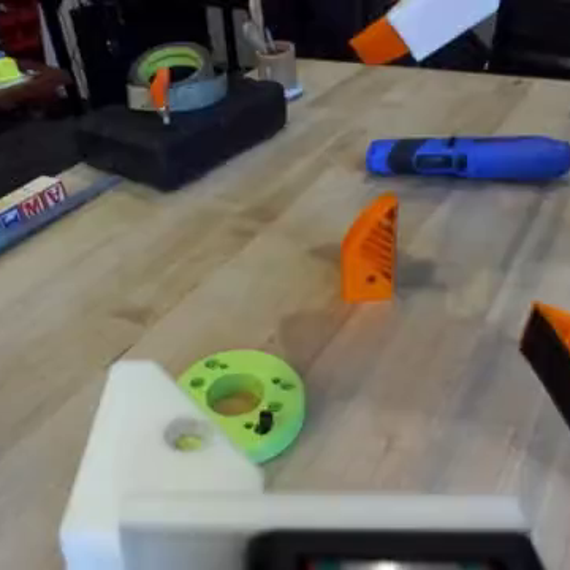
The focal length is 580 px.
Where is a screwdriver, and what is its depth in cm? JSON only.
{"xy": [471, 157], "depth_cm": 58.6}
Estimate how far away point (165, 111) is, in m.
0.614
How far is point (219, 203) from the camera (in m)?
0.626
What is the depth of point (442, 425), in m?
0.363
